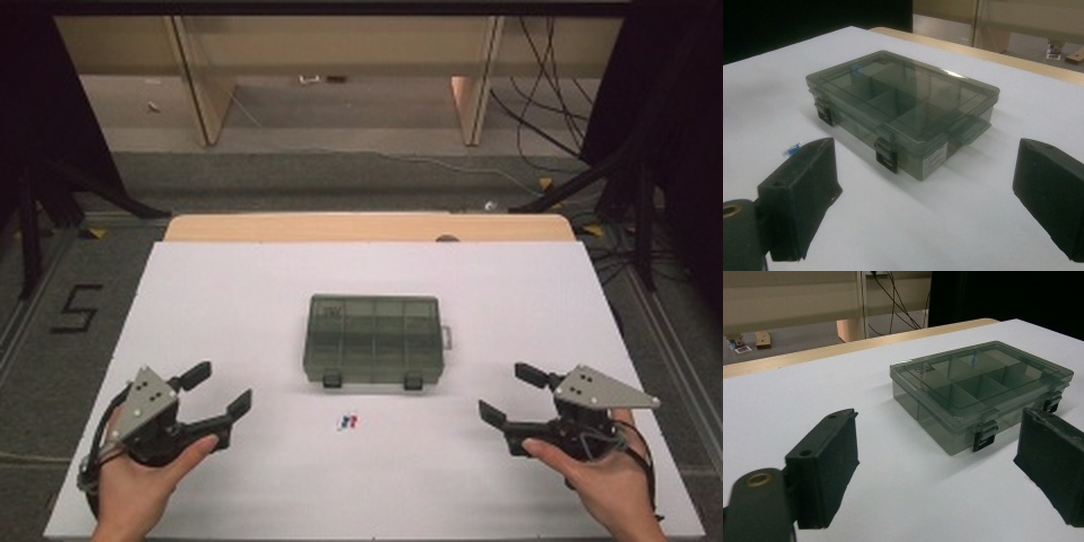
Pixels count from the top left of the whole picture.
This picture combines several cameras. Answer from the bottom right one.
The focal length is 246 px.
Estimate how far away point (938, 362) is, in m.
0.35
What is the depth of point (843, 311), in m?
1.68
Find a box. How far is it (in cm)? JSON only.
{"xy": [979, 386], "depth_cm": 31.4}
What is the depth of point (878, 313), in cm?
179.5
